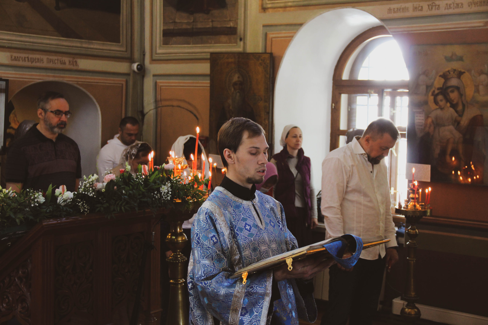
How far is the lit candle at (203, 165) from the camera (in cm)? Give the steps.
Endpoints: (202, 154), (203, 179)
Physical size ≈ 18.5 cm
Size in the image = √((203 - 202)² + (179 - 154)²) = 25 px
Focal length ≈ 460 px
Depth = focal length · physical size / size in the image = 460 · 18.5 / 25 = 340.4 cm
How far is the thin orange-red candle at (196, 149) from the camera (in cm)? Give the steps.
Endpoints: (197, 126), (194, 172)
Physical size ≈ 29.5 cm
Size in the image = √((197 - 194)² + (172 - 126)²) = 46 px
Depth = focal length · physical size / size in the image = 460 · 29.5 / 46 = 295.0 cm
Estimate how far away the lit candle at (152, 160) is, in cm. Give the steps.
Endpoints: (152, 151), (152, 170)
Physical size ≈ 14.8 cm
Size in the image = 170 - 151 = 19 px
Depth = focal length · physical size / size in the image = 460 · 14.8 / 19 = 358.3 cm
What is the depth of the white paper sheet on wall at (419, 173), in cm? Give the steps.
Endpoints: (405, 172), (430, 172)
Physical size ≈ 25.8 cm
Size in the image = 430 - 405 = 25 px
Depth = focal length · physical size / size in the image = 460 · 25.8 / 25 = 474.7 cm
